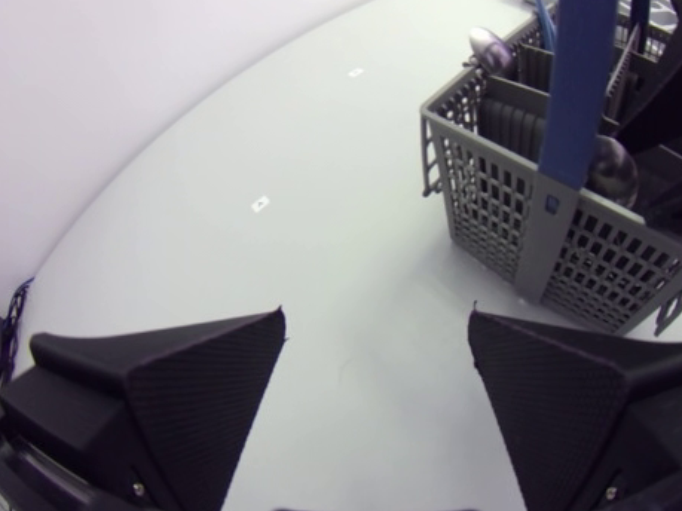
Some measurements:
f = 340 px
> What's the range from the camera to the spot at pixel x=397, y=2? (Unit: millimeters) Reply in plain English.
The spot at pixel x=397, y=2 sits 537 millimeters from the camera.
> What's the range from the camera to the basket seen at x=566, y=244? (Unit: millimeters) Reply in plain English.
The basket seen at x=566, y=244 sits 127 millimeters from the camera.
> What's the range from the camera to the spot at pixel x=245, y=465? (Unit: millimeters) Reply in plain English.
The spot at pixel x=245, y=465 sits 204 millimeters from the camera.
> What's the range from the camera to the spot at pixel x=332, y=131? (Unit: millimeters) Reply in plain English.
The spot at pixel x=332, y=131 sits 354 millimeters from the camera.
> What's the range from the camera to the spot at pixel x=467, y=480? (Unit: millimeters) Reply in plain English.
The spot at pixel x=467, y=480 sits 156 millimeters from the camera.
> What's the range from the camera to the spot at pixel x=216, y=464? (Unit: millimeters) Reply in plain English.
The spot at pixel x=216, y=464 sits 64 millimeters from the camera.
